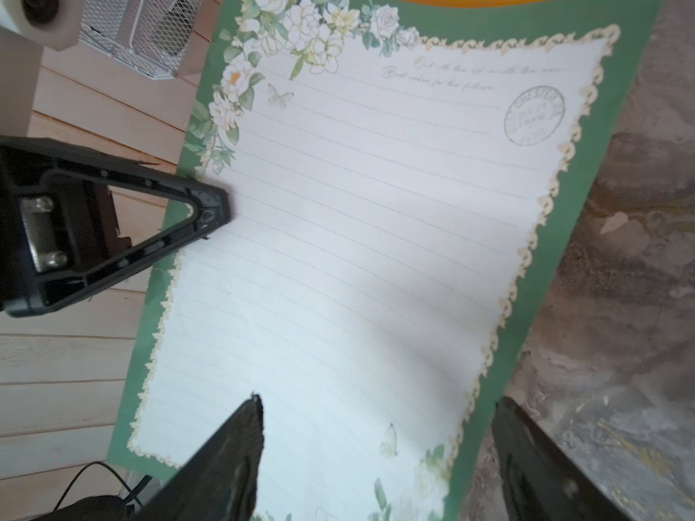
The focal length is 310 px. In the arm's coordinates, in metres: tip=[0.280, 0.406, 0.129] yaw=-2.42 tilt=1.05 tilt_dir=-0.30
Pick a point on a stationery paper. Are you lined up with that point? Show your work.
Stationery paper: at (398, 134)
Going straight down, the gripper lands at: (458, 406)
Offset right in the image ≈ -0.001 m
Offset up in the image ≈ 0.105 m
Image right, in the arm's axes = (cos(yaw), sin(yaw)) = (cos(-2.42), sin(-2.42)) = (-0.751, -0.661)
Image up, in the arm's axes = (-sin(yaw), cos(yaw)) = (0.661, -0.751)
Move = offset right * image right + offset up * image up = -0.001 * (-0.751, -0.661) + 0.105 * (0.661, -0.751) = (0.070, -0.078) m
Goal = tip + move = (0.280, 0.406) + (0.070, -0.078) = (0.350, 0.328) m
Length of the move = sqrt(0.070^2 + (-0.078)^2) = 0.105 m
Lined up (within 0.02 m)? 0.105 >= 0.02, so no
